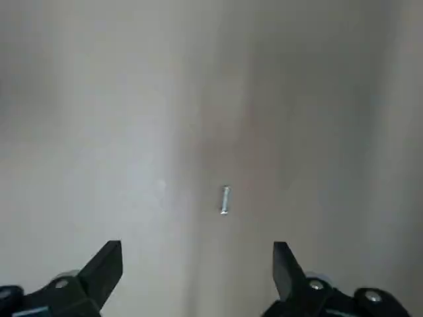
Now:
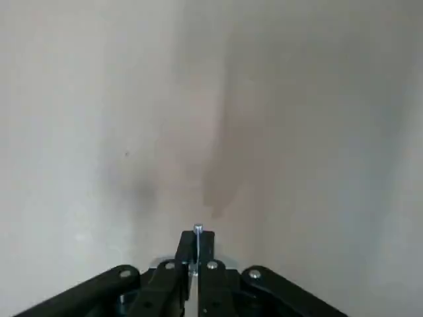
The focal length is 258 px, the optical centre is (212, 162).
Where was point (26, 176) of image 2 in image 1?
[121, 141]
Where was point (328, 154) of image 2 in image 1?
[329, 117]
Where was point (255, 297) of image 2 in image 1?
on the gripper
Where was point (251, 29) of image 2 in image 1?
[271, 32]
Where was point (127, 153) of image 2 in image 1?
[189, 122]
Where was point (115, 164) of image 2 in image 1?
[181, 130]
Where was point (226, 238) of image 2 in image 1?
[259, 180]
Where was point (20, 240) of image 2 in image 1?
[117, 186]
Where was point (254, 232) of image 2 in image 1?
[279, 176]
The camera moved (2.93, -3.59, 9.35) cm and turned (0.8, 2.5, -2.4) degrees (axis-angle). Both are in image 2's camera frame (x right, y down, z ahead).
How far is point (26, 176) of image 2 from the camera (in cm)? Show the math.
In image 1: (121, 141)
Lens distortion: small
With the camera's turn undone = (121, 141) rotated by (-0.8, -2.5, 2.4) degrees = (109, 140)
Disparity in x = 109 - 26 = 83 px
Pixels from centre = 109 - 212 = -103 px
Depth = (focal length × move right - pixels from centre × move ahead) / disparity = (258 × 2.93 - (-103) × 9.35) / 83 = (755.94 - (-963.05)) / 83 = 1718.99 / 83 = 20.7 cm
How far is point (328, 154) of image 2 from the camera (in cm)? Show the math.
In image 1: (329, 117)
Lens distortion: small
With the camera's turn undone = (329, 117) rotated by (-0.8, -2.5, 2.4) degrees = (317, 126)
Disparity in y = 126 - 154 = -28 px
Pixels from centre = 126 - 162 = -36 px
Depth = (focal length × move down - pixels from centre × move ahead) / disparity = (258 × (-3.59) - (-36) × 9.35) / (-28) = (-926.22 - (-336.6)) / (-28) = -589.62 / (-28) = 21.1 cm
